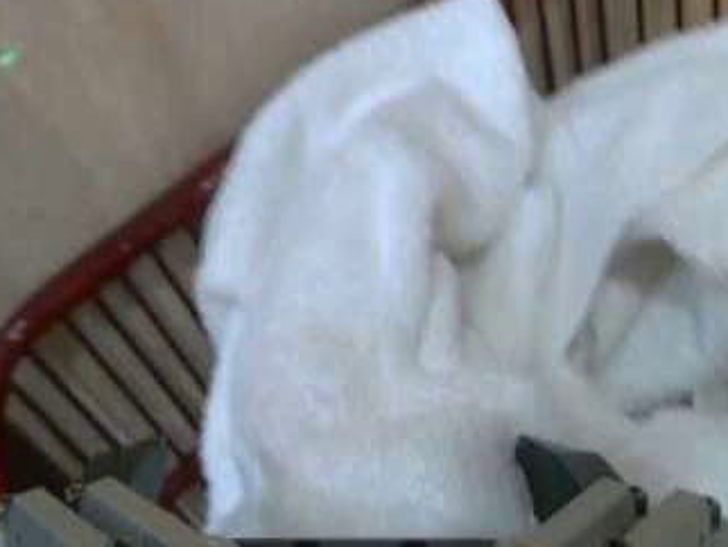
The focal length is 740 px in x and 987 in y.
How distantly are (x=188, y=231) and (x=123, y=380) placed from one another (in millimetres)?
78

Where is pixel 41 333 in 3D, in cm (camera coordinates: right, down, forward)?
(-15.7, 2.2, 34.2)

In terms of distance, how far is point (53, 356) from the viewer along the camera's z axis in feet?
1.161

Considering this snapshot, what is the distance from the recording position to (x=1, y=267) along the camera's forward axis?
12.93 inches

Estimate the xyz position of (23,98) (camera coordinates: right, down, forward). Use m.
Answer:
(-0.144, -0.056, 0.292)

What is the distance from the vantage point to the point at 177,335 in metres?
0.379

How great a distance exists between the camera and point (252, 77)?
0.334 m

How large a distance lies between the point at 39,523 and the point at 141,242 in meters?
0.214

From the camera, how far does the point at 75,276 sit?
340mm

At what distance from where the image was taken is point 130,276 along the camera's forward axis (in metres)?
0.352

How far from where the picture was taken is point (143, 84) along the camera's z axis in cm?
31.3

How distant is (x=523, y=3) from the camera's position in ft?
1.201

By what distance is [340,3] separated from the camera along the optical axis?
1.097ft

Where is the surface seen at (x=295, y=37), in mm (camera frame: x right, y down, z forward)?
(-33, -84, 333)
